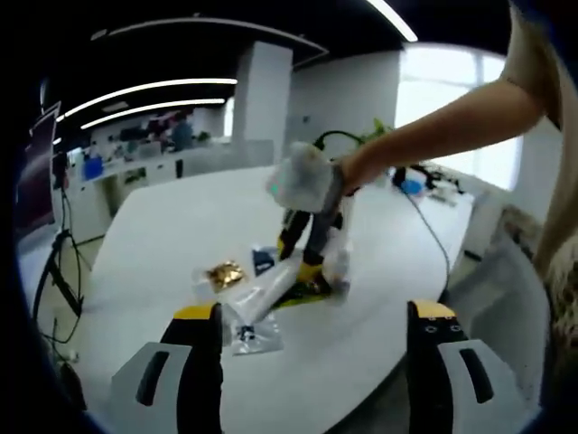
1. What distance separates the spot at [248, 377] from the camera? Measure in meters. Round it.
0.15
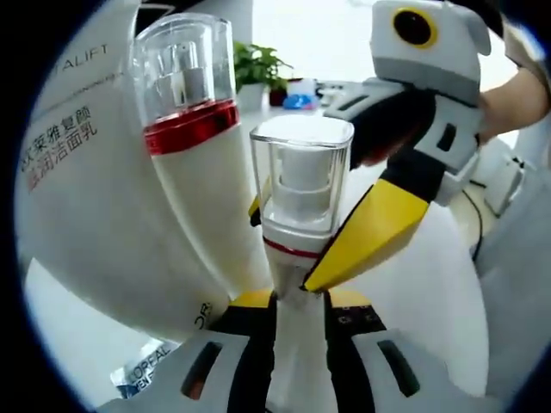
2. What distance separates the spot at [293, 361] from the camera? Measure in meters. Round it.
0.09
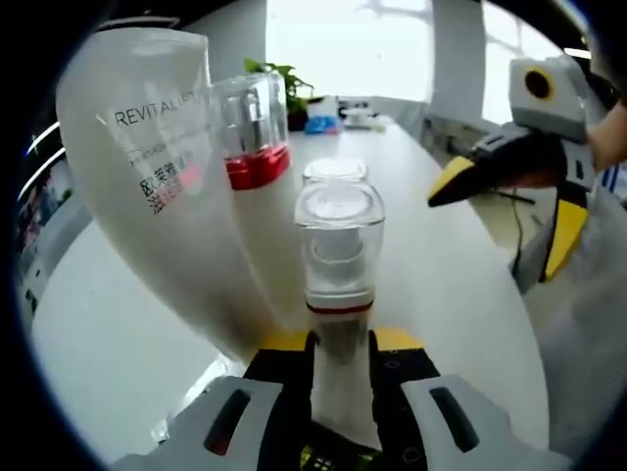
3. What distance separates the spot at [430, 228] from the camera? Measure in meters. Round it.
0.25
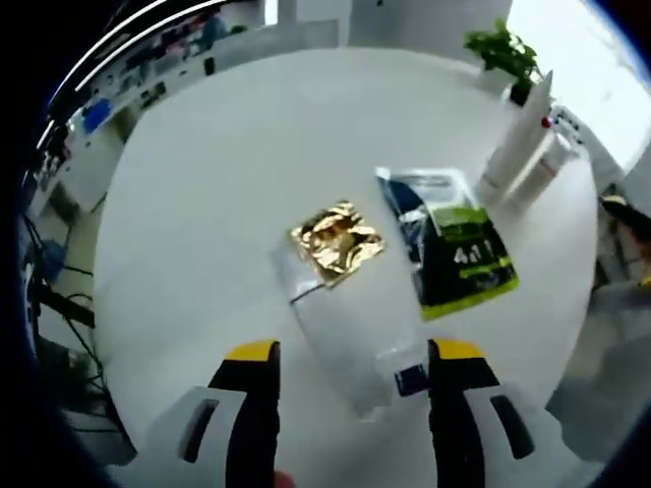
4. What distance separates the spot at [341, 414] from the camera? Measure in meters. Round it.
0.12
